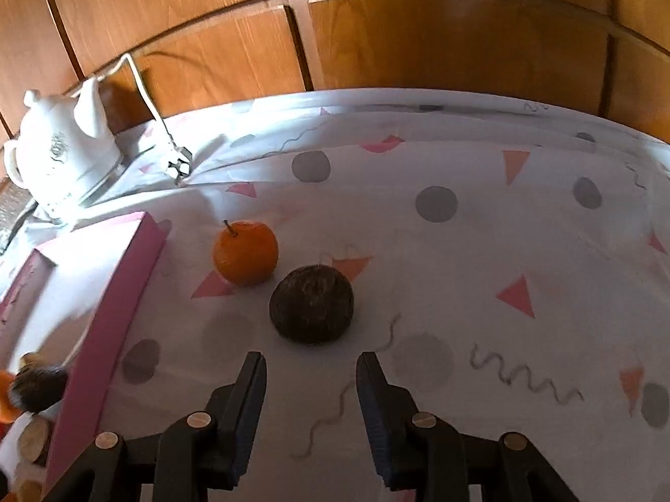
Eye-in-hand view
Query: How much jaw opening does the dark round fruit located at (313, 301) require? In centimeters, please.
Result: 4
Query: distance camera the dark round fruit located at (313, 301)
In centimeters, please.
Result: 15
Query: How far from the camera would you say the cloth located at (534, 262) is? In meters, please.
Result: 0.16
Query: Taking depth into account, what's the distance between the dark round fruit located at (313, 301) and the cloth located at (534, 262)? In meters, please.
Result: 0.14
